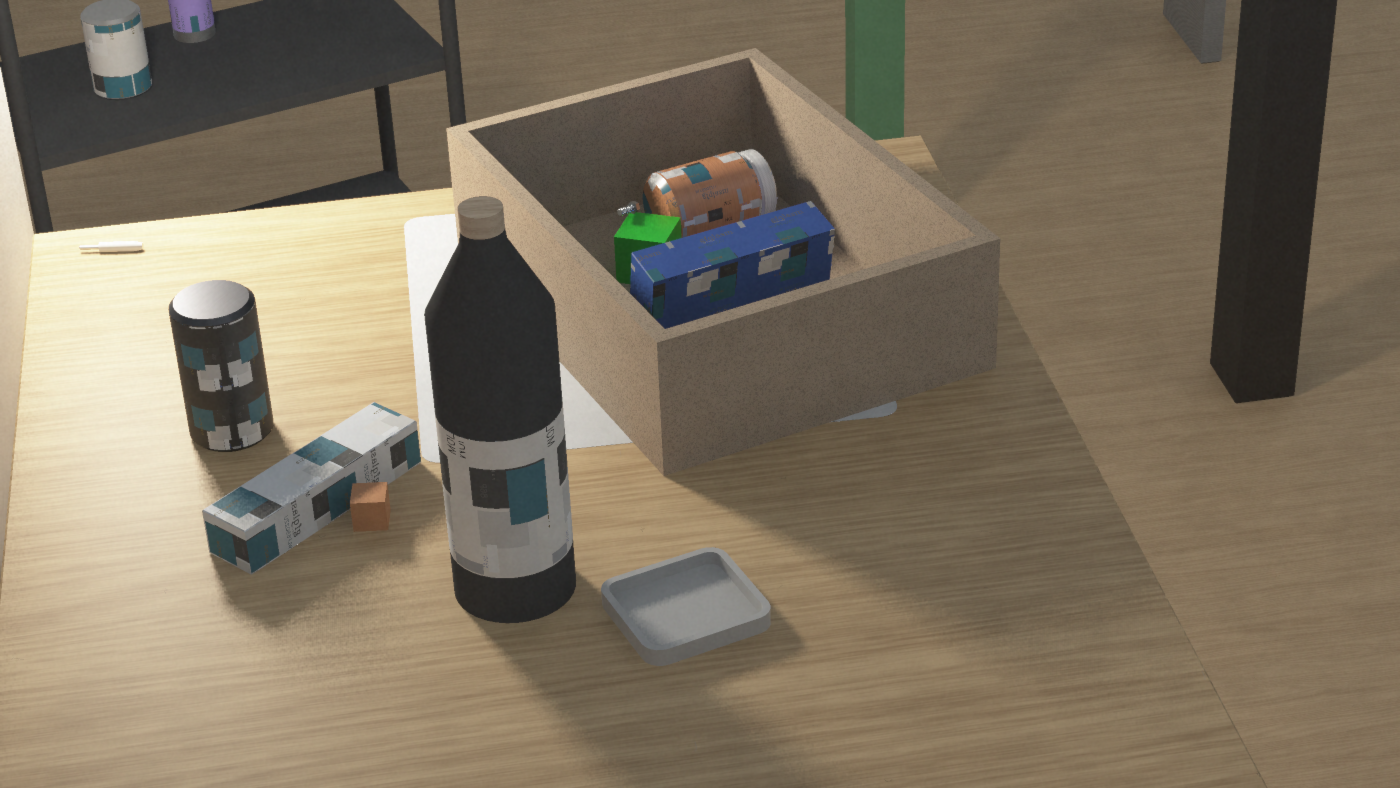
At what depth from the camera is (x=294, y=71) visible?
3.329 m

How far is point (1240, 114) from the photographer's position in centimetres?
354.9

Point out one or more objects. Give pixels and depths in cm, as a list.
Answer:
- tray [685, 606]: 182.9 cm
- can [221, 365]: 197.0 cm

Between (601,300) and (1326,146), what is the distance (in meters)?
2.663

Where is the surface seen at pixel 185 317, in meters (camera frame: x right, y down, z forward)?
(-0.389, -0.058, 1.955)

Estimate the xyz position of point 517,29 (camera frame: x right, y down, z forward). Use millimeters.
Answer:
(-344, -686, 4867)

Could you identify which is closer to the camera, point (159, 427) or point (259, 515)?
point (259, 515)

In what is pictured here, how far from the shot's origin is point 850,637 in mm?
1798

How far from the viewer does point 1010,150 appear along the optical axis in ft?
14.418

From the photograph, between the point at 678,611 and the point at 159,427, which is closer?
the point at 678,611

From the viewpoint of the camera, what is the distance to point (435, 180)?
4376mm

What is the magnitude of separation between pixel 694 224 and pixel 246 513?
0.524 meters

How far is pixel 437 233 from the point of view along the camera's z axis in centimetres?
229.7

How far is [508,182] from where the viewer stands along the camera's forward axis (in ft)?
6.954

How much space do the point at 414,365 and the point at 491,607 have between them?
0.353m

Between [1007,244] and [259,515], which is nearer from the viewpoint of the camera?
[259,515]

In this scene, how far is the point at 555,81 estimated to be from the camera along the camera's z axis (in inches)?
184.11

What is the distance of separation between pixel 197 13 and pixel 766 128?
1327 mm
